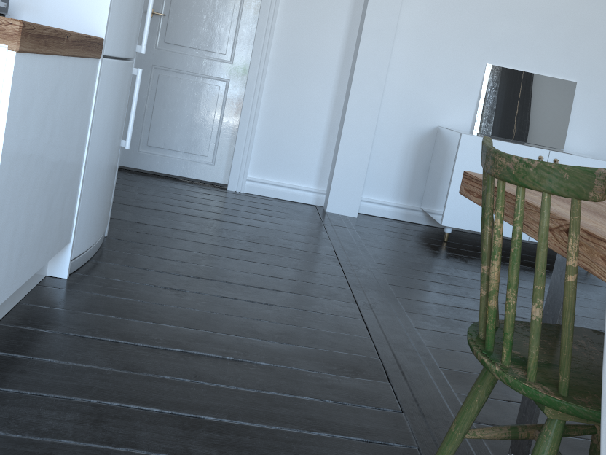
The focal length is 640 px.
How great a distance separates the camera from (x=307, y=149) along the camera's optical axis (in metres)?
4.59

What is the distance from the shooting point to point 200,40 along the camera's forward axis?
4.40m

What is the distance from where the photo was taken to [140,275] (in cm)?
256

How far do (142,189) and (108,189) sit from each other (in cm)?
142

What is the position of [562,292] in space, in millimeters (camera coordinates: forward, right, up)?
(1605, 641, -159)

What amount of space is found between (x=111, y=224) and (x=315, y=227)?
1298mm

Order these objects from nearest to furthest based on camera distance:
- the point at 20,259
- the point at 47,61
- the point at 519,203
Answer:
the point at 519,203 < the point at 47,61 < the point at 20,259

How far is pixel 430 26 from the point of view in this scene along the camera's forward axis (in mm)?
4435

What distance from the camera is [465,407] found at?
1406mm

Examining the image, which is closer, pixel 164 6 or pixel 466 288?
pixel 466 288

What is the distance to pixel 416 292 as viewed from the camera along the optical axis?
3.07 m

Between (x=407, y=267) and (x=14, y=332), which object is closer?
(x=14, y=332)

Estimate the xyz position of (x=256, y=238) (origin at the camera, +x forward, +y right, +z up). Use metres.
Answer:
(3.44, -0.25, -0.06)

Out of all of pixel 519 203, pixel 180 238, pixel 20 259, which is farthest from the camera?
pixel 180 238

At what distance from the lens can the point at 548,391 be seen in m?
1.09

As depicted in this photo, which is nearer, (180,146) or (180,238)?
(180,238)

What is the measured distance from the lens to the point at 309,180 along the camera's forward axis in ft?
15.2

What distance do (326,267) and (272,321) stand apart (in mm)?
849

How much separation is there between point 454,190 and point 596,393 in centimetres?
310

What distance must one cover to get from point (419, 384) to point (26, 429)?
1.15m

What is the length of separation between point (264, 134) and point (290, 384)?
9.35ft

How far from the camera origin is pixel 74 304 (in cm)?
217

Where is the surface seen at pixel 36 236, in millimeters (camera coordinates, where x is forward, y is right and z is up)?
(1911, -784, -25)
